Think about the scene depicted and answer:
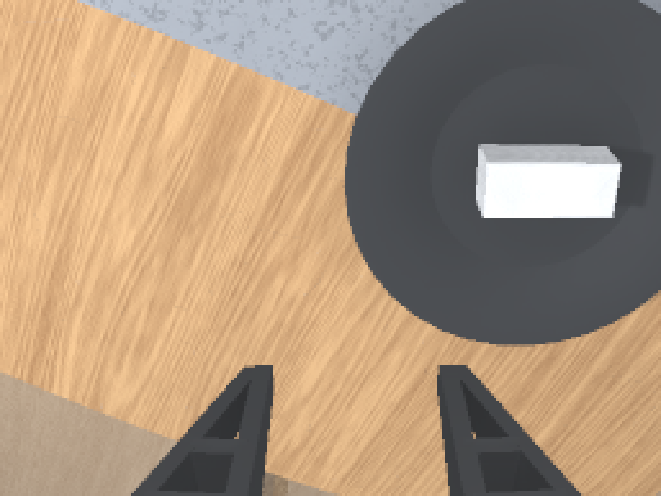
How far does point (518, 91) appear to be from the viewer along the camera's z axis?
296 millimetres

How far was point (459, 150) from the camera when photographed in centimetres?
31.0

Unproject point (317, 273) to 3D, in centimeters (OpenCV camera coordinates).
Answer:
(-0.6, 1.3, 34.8)

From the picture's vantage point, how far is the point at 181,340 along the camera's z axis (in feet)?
1.214

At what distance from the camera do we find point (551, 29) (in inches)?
10.83

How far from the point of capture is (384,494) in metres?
0.428

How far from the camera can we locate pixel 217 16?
286mm

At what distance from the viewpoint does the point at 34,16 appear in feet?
0.936

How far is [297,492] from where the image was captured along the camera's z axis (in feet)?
5.784
